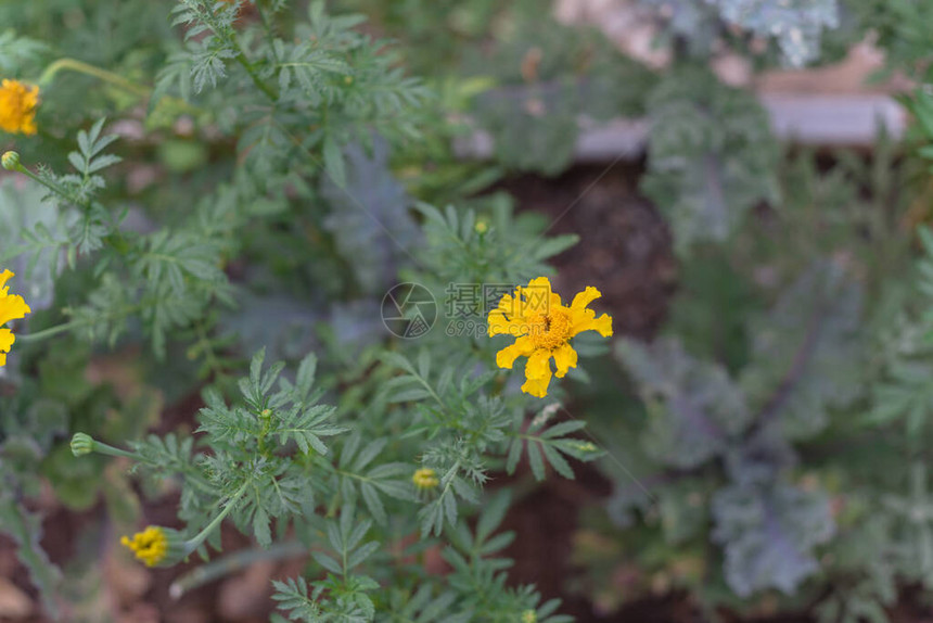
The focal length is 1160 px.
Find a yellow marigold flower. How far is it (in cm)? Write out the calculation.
Pixel: (544, 330)
Edge pixels: (497, 365), (598, 290)
Size in pixels = √((598 − 497)² + (365 − 290)²) = 126 px
Physical size ≈ 5.1 cm
Depth = focal length × physical size / size in pixels = 1160 × 5.1 / 126 = 47.0 cm
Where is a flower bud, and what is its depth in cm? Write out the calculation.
Pixel: (157, 546)
Edge pixels: (120, 542), (191, 549)
Size in pixels = √((191 − 120)² + (549 − 542)²) = 71 px
Physical size ≈ 2.9 cm
Depth = focal length × physical size / size in pixels = 1160 × 2.9 / 71 = 47.4 cm
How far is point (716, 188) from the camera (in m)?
0.695
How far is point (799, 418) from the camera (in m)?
0.695
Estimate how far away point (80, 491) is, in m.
0.621
